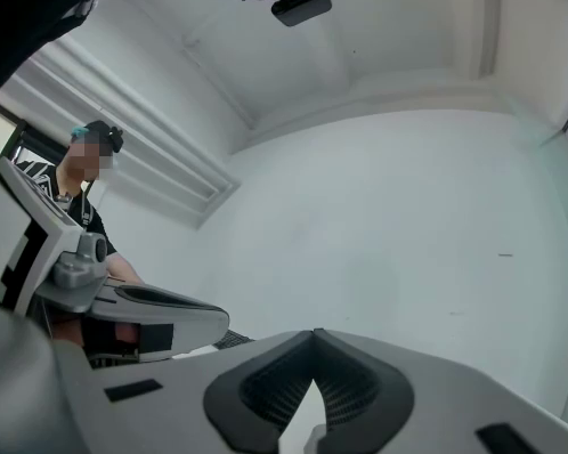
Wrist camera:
the spot at <311, 94> depth:
6.3 ft
distance camera to the spot at <238, 329>:
3.3 ft
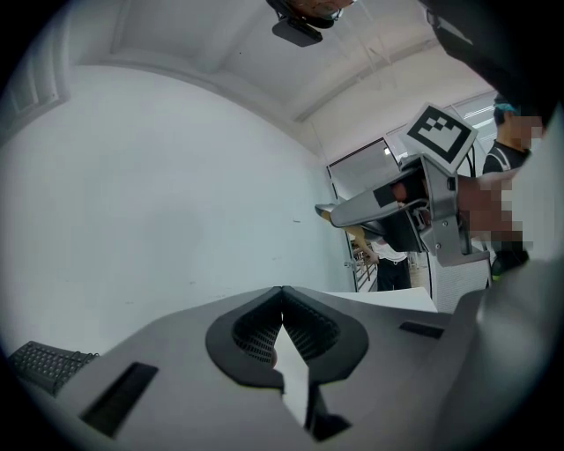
the spot at <164, 224> depth:
1.5 ft
distance camera to the spot at <309, 281>:
3.4 ft
